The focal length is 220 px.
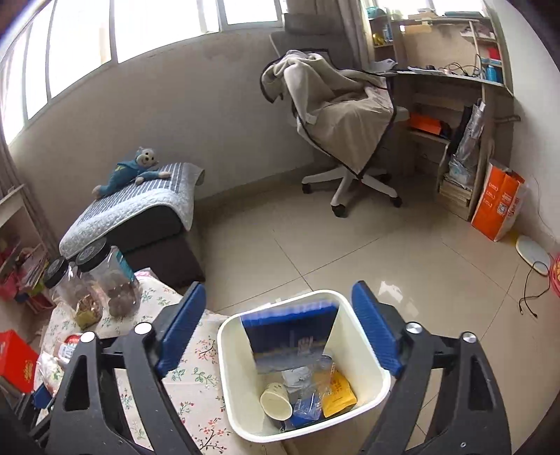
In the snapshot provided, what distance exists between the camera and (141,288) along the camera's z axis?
0.42 metres

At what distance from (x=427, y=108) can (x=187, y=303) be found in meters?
1.59

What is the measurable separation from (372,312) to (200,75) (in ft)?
4.19

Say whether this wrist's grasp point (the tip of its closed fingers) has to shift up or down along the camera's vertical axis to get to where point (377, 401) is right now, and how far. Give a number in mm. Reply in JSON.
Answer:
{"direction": "down", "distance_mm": 184}

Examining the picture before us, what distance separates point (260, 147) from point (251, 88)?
0.37 meters

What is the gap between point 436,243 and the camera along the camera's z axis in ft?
2.44

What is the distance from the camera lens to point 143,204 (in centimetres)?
56.1

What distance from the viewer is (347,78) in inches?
30.14

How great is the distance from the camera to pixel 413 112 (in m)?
1.07

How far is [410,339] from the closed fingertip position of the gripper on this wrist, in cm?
8.2

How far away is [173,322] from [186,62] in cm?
128.1

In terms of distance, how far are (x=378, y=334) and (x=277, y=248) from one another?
0.82m

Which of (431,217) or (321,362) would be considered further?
(431,217)

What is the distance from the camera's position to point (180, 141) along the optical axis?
1036 millimetres

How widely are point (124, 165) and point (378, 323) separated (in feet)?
3.48

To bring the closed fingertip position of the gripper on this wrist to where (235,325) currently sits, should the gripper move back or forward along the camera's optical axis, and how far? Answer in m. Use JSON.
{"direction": "forward", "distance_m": 0.211}

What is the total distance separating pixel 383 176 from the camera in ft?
4.10

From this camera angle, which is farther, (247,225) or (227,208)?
(227,208)

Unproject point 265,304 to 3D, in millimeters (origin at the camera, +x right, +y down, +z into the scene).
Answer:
(-48, 247, 679)

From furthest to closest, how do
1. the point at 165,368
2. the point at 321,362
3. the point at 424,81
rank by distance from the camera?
the point at 424,81 > the point at 321,362 > the point at 165,368

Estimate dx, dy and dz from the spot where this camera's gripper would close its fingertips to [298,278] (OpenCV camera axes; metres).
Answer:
(0.062, 0.137, 0.622)

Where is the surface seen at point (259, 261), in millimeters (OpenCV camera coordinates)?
(-80, 131, 849)

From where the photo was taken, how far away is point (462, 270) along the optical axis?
1.954ft

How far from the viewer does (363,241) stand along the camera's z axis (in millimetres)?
845

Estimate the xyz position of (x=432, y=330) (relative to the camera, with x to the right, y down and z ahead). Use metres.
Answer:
(0.450, 0.300, 0.468)

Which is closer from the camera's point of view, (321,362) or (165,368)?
(165,368)

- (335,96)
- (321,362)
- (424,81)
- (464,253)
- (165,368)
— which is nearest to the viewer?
(165,368)
